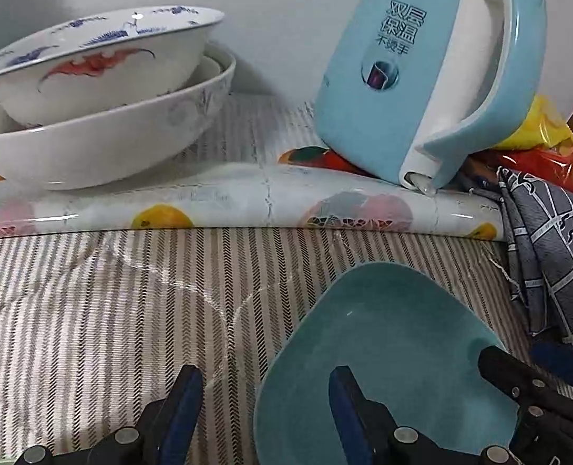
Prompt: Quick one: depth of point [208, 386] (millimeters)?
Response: I'd estimate 138 millimeters.

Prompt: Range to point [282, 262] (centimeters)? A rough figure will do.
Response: I'd say 19 centimeters.

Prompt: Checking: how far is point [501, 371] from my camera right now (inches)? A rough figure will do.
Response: Somewhere near 5 inches.

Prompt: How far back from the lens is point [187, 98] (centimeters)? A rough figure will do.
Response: It's about 15 centimeters away.

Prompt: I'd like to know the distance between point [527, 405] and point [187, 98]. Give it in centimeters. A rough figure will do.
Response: I'd say 22 centimeters.

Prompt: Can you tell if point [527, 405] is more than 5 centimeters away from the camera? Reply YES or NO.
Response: YES

